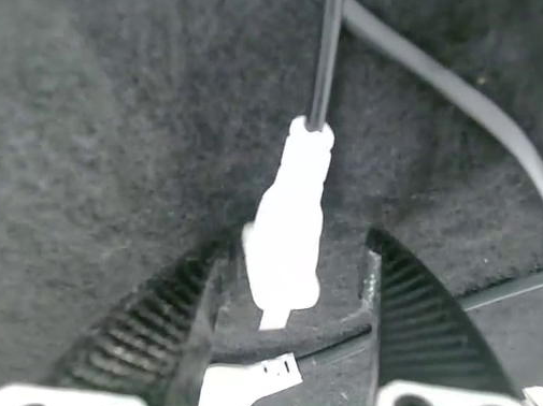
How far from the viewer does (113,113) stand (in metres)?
0.09

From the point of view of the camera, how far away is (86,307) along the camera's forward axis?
132 mm

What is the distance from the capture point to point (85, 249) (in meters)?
0.12

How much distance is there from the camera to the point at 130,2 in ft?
0.24

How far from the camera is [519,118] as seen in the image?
0.10 m

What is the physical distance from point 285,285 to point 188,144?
0.05 meters

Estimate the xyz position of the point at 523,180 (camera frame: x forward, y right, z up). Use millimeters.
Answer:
(117, 60, 5)

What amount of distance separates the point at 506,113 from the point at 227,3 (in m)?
0.06

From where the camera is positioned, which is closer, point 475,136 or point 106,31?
point 106,31

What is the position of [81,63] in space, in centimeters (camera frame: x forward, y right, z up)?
(8.1, -3.2, 2.3)

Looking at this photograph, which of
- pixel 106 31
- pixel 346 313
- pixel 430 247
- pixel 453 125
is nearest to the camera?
pixel 106 31

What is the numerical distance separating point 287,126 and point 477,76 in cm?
3.8

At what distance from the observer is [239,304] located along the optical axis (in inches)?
5.59

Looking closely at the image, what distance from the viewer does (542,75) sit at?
0.10m

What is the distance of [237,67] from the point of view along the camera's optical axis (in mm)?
85

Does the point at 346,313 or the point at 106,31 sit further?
the point at 346,313

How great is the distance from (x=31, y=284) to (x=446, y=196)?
104mm

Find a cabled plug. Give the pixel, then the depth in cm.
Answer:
[285,216], 11.2 cm
